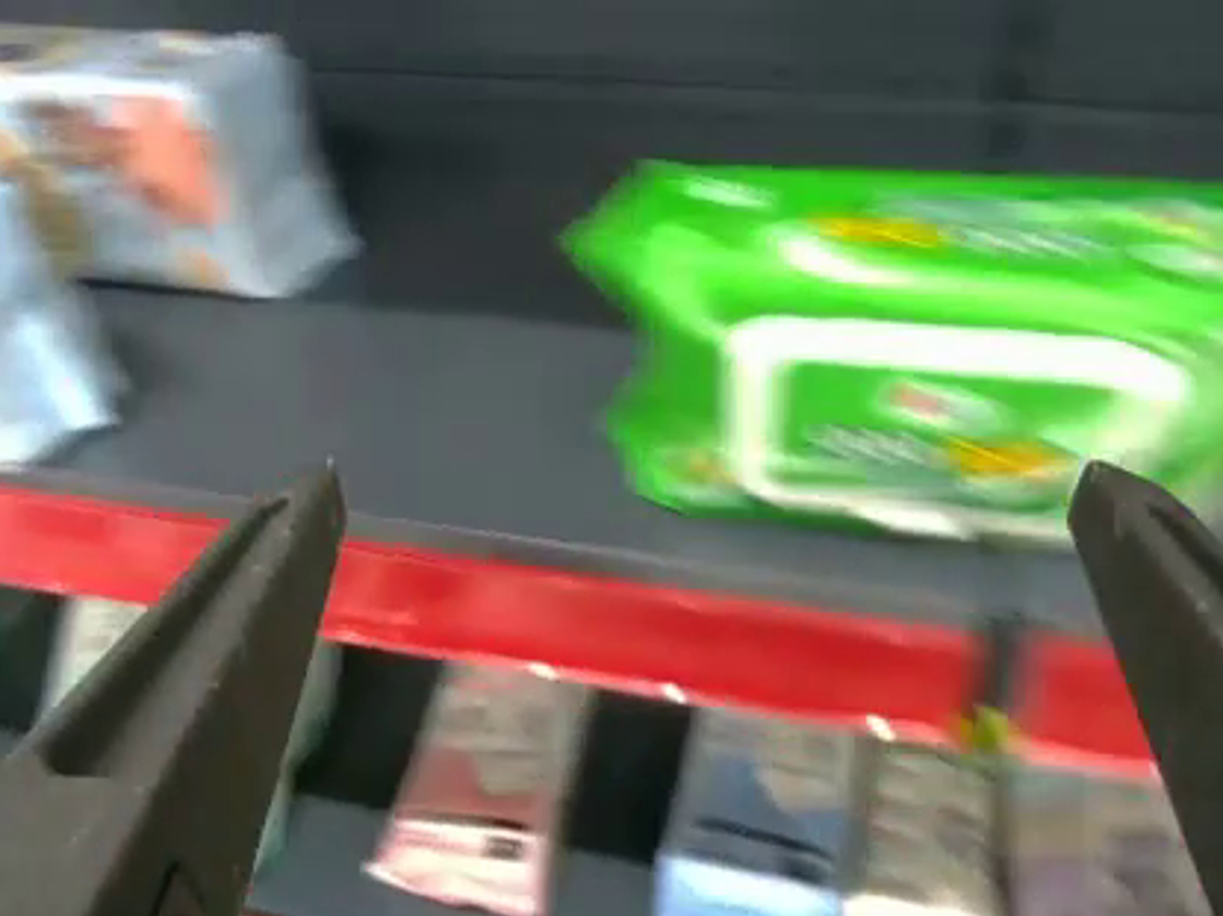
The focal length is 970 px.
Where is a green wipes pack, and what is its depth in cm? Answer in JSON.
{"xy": [935, 334], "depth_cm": 27.2}
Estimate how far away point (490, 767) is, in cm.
70.3
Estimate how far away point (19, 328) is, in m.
0.357
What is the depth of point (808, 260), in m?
0.273
